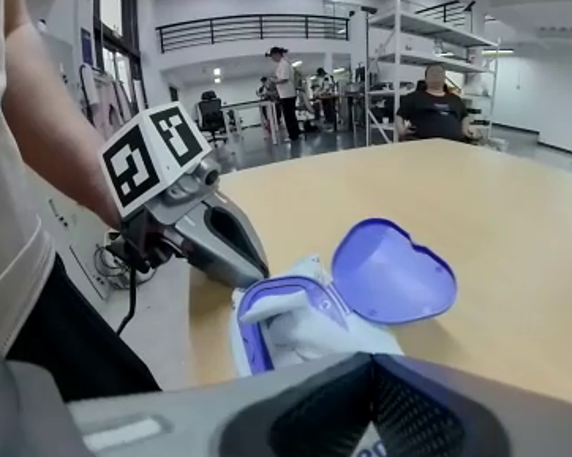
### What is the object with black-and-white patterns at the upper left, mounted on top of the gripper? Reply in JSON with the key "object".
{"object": "marker cube"}

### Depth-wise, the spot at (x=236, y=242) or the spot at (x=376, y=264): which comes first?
the spot at (x=376, y=264)

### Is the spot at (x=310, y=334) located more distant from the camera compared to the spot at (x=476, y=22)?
no

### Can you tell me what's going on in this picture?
A hand-held gripper with a patterned cube on it reaches toward an open pack with a purple flip lid on a wooden table, while a second gripper shows at the bottom edge and several people are in the room behind.

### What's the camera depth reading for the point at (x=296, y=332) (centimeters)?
15.4 centimeters

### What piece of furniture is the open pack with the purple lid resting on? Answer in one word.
Table

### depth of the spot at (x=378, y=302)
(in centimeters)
15.1 centimeters

